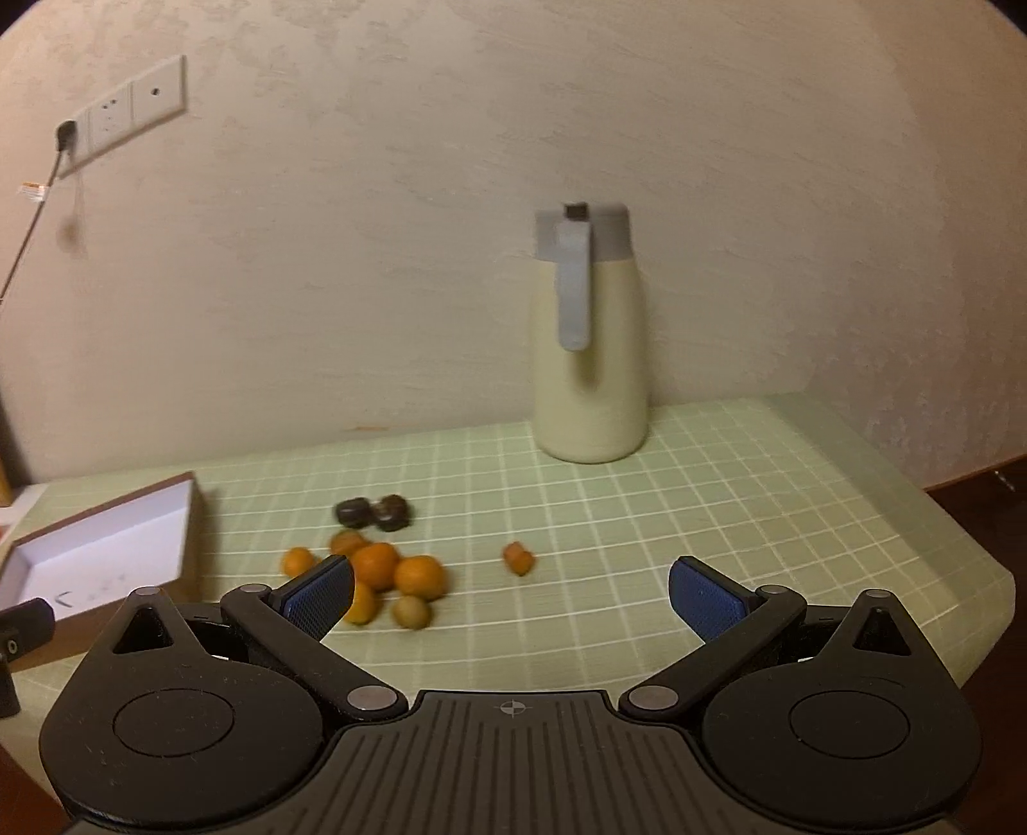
[request] On the horizontal interval spanning the centers of the cream thermos jug and the dark fruit located at (354, 511), which end, right or left, is the dark fruit located at (354, 511) at?
[reply] Left
[request] If we keep only the pixel columns to the right of the orange located at (418, 575)'s center, is the cream thermos jug's center kept?
[reply] Yes
[request] Suppose the orange located at (418, 575) exactly fills one box and the cream thermos jug exactly fills another. Which box holds the cream thermos jug, the bigger box or the smaller box?
[reply] The bigger box
[request] Which one would leave less free room on a small plate if set down on it, the cream thermos jug or the orange located at (418, 575)?
[reply] The cream thermos jug
